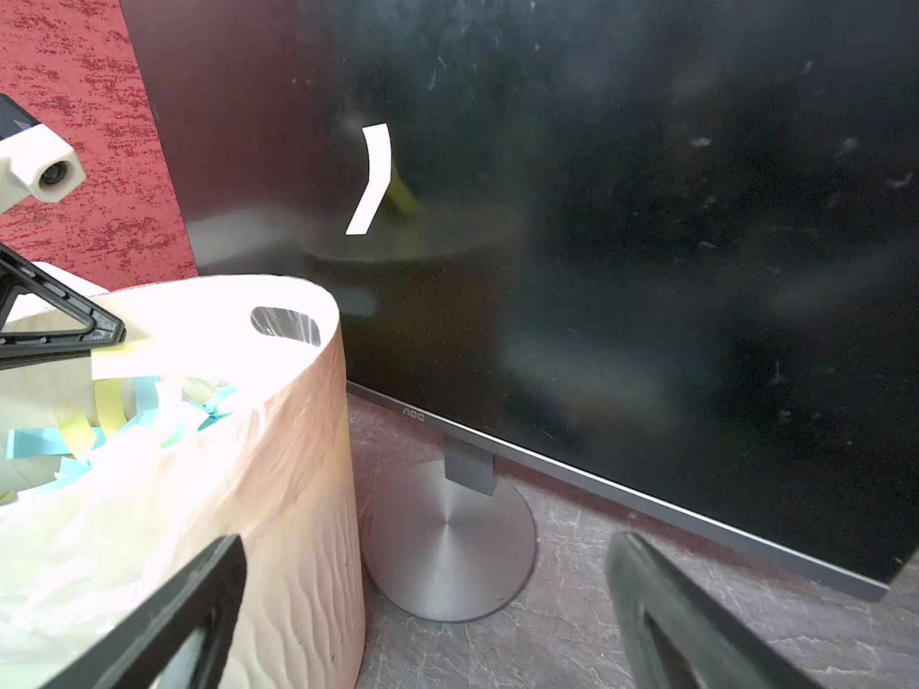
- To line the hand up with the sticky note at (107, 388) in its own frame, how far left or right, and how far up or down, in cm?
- left: 27.4 centimeters, then down: 9.8 centimeters
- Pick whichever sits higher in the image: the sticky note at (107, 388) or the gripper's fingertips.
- the sticky note at (107, 388)
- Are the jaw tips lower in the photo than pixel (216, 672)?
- no
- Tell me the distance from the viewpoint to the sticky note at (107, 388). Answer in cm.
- approximately 33.4 centimeters
